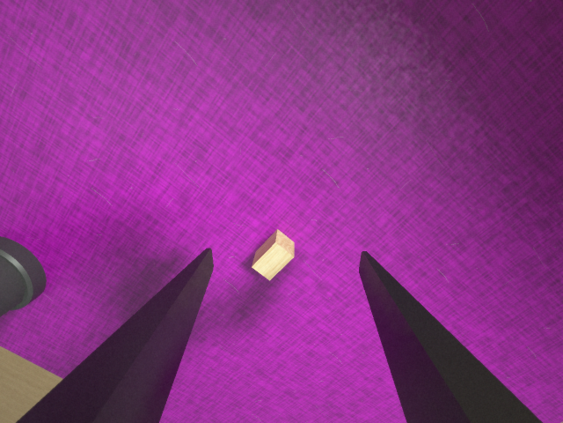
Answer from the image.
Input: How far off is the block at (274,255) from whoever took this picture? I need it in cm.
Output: Roughly 24.9 cm.
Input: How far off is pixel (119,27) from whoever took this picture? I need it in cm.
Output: Roughly 21.4 cm.
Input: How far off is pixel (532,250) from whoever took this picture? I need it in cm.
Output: Roughly 26.6 cm.
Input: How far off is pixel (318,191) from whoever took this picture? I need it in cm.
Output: Roughly 25.5 cm.
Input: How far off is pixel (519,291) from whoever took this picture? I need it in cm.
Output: Roughly 28.4 cm.
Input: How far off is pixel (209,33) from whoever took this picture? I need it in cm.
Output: Roughly 21.2 cm.
